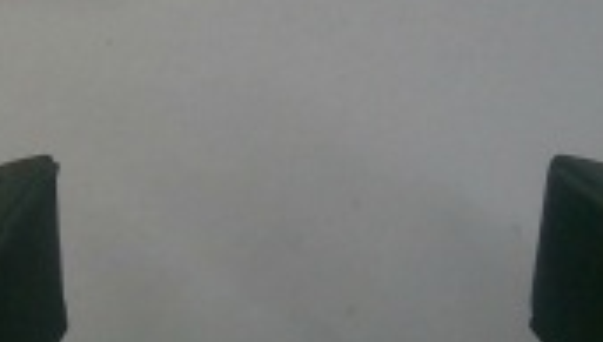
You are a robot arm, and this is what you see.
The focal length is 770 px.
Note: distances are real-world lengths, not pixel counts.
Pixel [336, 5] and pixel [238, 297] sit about 3 inches from each other.
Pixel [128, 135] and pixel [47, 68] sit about 1 inch from each other.
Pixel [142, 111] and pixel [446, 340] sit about 3 inches from each other.
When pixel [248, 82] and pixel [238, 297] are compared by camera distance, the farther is pixel [248, 82].
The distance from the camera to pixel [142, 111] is 6 inches.
